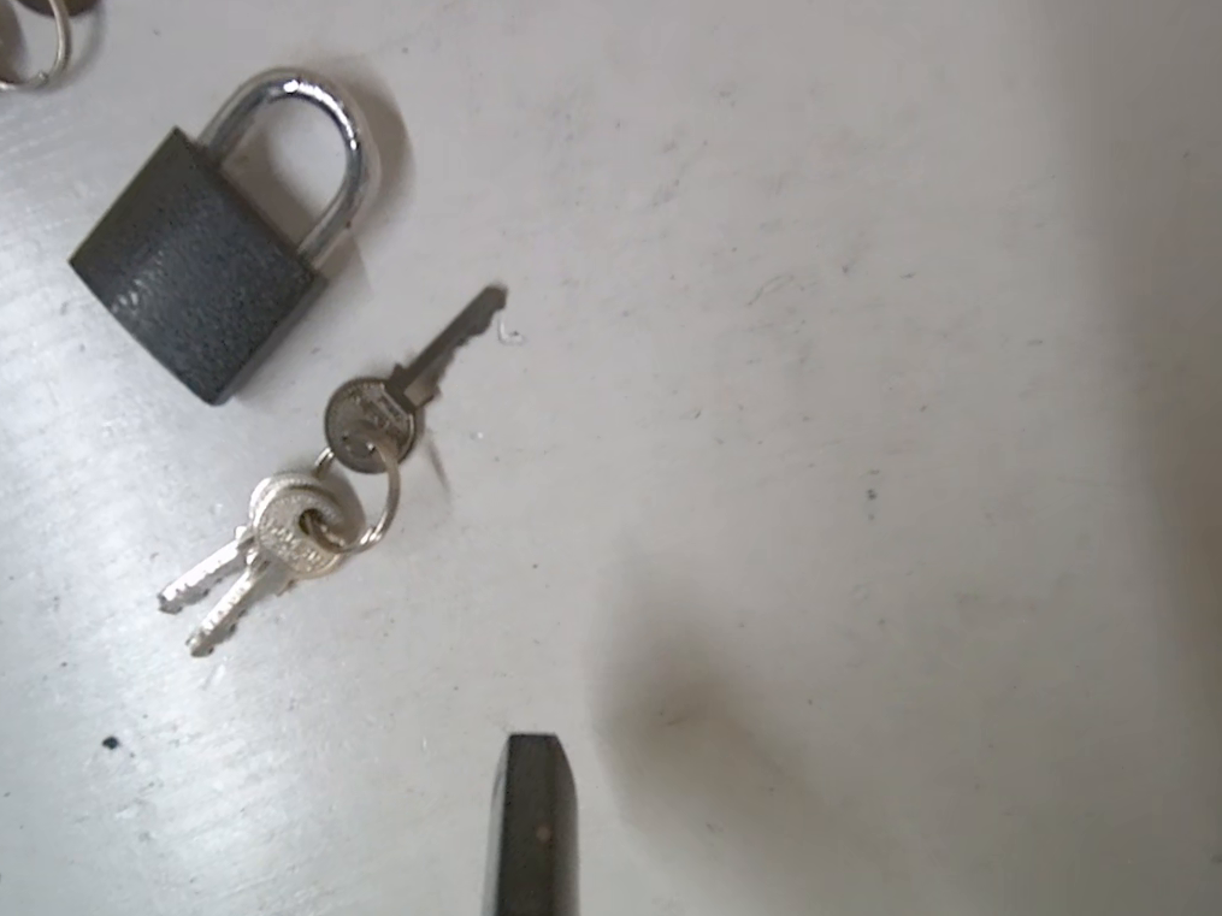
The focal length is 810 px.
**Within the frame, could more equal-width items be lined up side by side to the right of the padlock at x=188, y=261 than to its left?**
Yes

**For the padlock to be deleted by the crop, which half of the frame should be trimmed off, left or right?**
Left

